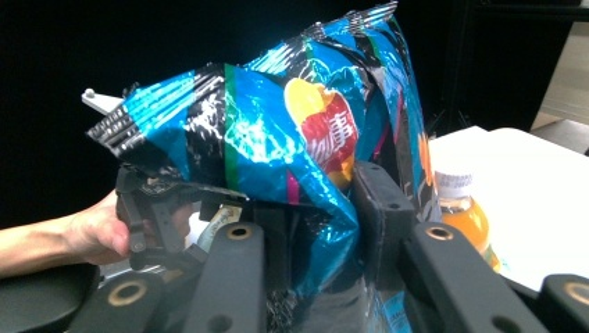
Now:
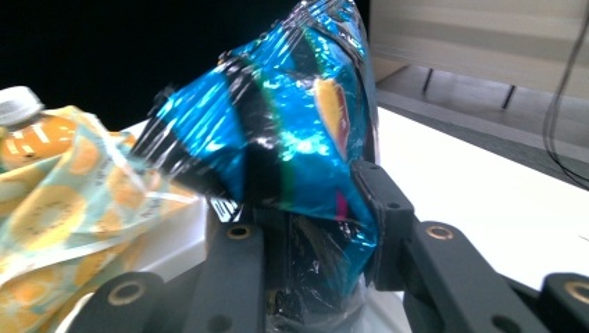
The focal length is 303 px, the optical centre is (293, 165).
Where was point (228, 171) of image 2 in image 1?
moved
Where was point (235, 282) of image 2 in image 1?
on the gripper
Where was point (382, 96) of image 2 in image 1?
hidden
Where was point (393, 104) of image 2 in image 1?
hidden
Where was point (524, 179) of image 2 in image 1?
out of view
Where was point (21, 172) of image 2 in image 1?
hidden
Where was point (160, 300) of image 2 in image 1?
on the gripper
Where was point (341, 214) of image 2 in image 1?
on the gripper
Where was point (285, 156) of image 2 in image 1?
moved
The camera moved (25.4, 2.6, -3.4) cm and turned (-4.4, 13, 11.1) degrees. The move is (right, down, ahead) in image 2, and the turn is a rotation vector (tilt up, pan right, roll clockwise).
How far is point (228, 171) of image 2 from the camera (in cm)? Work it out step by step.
Same point in image 1: it moved, so can't triangulate
Depth by eye ≈ 6.7 cm
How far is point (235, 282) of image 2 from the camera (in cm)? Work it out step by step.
Same point in image 1: it moves with the camera, so can't triangulate
Depth by eye ≈ 5.7 cm
